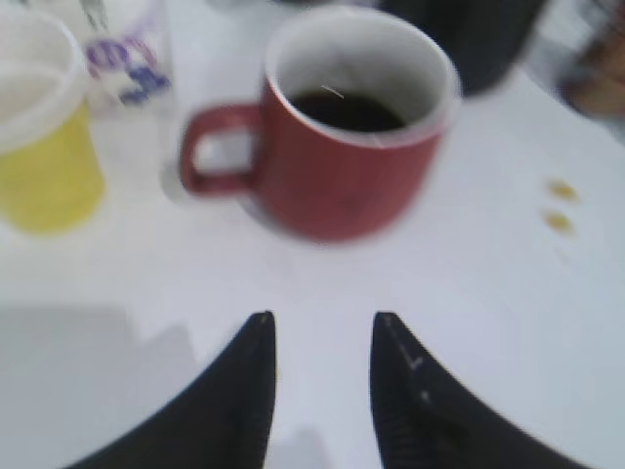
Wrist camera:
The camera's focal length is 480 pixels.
<question>Is the separation between the point at (91, 67) and the camera under 16 cm?</question>
<answer>No.</answer>
<question>Tell me if the point at (332, 333) is nearer to the camera than 30 cm.</question>
<answer>Yes.</answer>
<question>Which lies at the greater depth: the point at (512, 210) or the point at (85, 211)? Reply in plain English.</question>
<answer>the point at (512, 210)</answer>
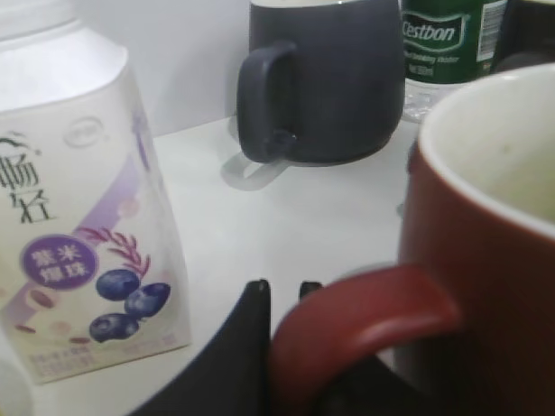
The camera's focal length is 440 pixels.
<question>Is the separation between the point at (210, 51) and the camera under 73 cm?</question>
<answer>Yes.</answer>
<question>Tell me if the point at (30, 210) is nearer to the camera than 6 cm.</question>
<answer>No.</answer>
<question>Which lies at the greater depth: the point at (210, 326) or the point at (87, 336)? Reply in plain English.</question>
<answer>the point at (210, 326)</answer>
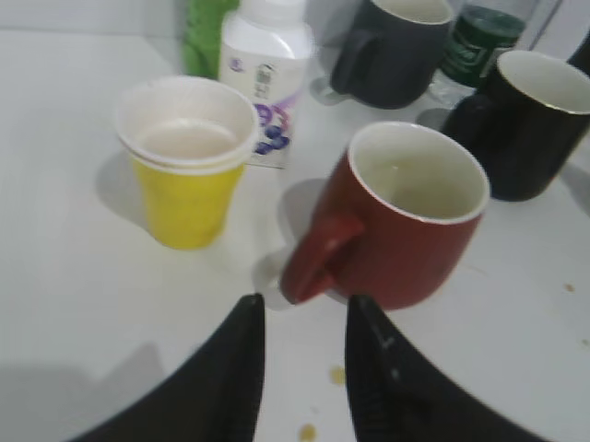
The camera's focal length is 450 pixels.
<question>Is the separation between the point at (534, 80) and the camera under 18 cm?</question>
<answer>No.</answer>
<question>Tell me if the point at (89, 307) is nearer to the camera than 20 cm.</question>
<answer>No.</answer>
<question>Which lies at the greater depth: the point at (527, 400) or the point at (547, 214)? Reply in plain English.</question>
<answer>the point at (547, 214)</answer>
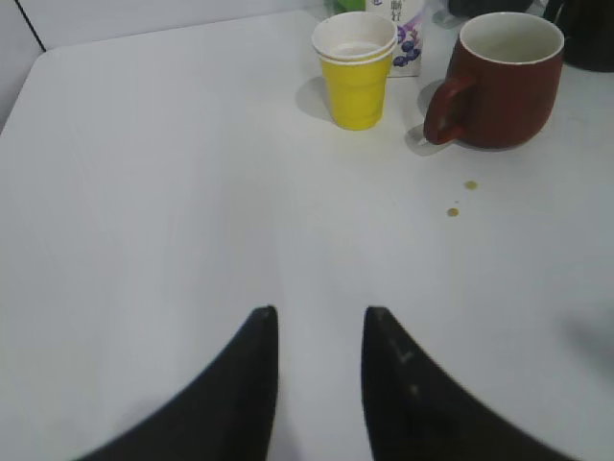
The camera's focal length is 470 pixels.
<question>Is the separation between the point at (428, 347) and the camera under 20 cm?</question>
<answer>No.</answer>
<question>Tell me if the point at (35, 431) is nearer to the camera than 10 cm.</question>
<answer>No.</answer>
<question>Which lies at the greater depth: the point at (157, 167) or the point at (141, 248)? Reply in plain English.</question>
<answer>the point at (157, 167)</answer>
